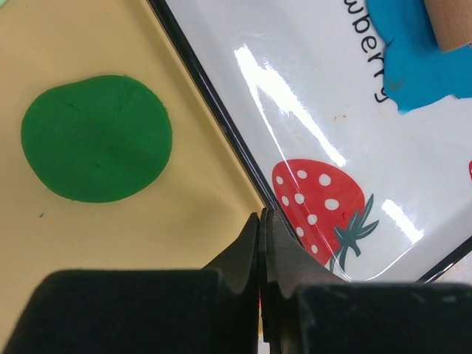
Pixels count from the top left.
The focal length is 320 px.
Q1. If your eyes travel up the frame, which of the wooden rolling pin or the green disc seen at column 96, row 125 is the final one they meet? Format: JSON
A1. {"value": "the wooden rolling pin"}

Q2. If the green disc were pushed straight toward the wooden rolling pin, which way would it move from the camera's view, right or left? Format: JSON
A2. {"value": "right"}

Q3. If something is placed just left of the wooden rolling pin in the picture, is it on the side of the wooden rolling pin that faces the green disc? Format: JSON
A3. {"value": "yes"}

